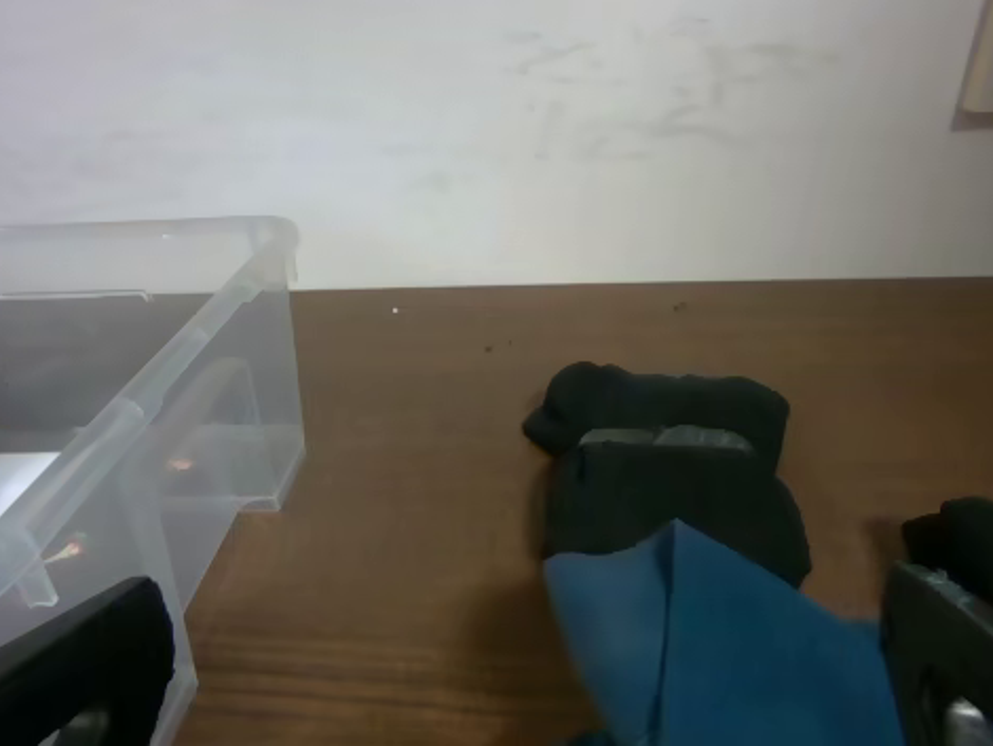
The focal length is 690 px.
If we only count the gripper's forward direction, how far is the black garment at x=601, y=398 from the fingertips, in mm? Tell me briefly.

Something like 287 millimetres.

How much more must the gripper move forward for its fingers to be level with the container at x=100, y=332, in mm? Tell me briefly.

309 millimetres along the approach axis.

to reach the blue cloth at x=719, y=662 the gripper should move how much each direction in its frame
Measure in mm. Tell me briefly.

Travel 65 millimetres right, 91 millimetres down and 74 millimetres forward.

lateral offset of the container at x=100, y=332 from the gripper fingers, in mm? Tell me briefly.

241 millimetres left, roughly.

Looking at the image, is the black garment at x=601, y=398 situated on the gripper's left or right? Tell me briefly.

Confirmed: right.

